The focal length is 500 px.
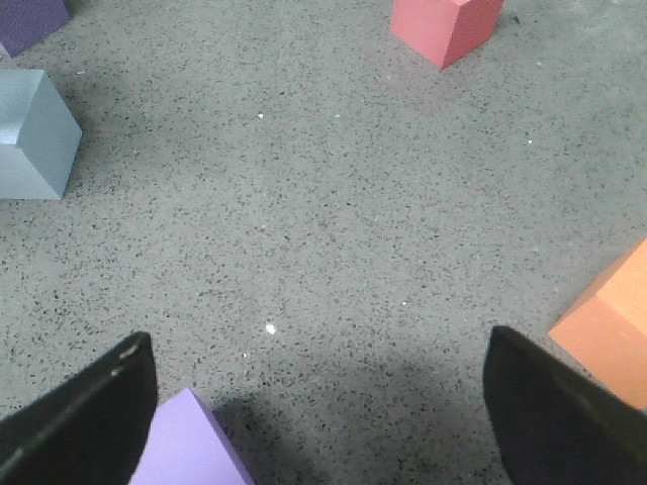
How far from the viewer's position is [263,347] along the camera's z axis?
29.3 cm

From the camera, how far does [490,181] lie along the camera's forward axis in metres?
0.355

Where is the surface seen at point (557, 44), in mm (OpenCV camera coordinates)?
(202, -158, 428)

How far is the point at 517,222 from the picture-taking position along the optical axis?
33.9 cm

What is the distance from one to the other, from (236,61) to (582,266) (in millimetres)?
301

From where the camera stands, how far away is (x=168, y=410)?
0.217m

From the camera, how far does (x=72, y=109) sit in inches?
14.97

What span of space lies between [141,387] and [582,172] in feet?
1.148

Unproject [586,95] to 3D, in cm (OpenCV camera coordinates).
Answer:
(21.2, -10.8, 39.9)

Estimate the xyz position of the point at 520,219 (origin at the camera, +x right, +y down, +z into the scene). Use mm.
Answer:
(136, -7, 340)

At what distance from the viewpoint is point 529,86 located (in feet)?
1.322

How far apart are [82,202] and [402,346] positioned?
232 millimetres

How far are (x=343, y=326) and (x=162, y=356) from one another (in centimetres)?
10.7

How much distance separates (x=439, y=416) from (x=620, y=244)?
0.172m

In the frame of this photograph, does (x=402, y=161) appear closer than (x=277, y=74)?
Yes

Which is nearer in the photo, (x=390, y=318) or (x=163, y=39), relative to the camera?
(x=390, y=318)

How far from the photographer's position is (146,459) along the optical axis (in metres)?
0.208

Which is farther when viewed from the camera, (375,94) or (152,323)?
(375,94)

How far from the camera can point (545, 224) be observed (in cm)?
33.9

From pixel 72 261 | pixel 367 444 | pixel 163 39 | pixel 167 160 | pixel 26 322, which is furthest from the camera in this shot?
pixel 163 39

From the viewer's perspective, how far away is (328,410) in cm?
27.7

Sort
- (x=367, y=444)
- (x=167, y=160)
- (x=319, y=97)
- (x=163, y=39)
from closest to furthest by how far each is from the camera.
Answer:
(x=367, y=444), (x=167, y=160), (x=319, y=97), (x=163, y=39)

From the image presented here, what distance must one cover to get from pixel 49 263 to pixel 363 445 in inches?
8.72
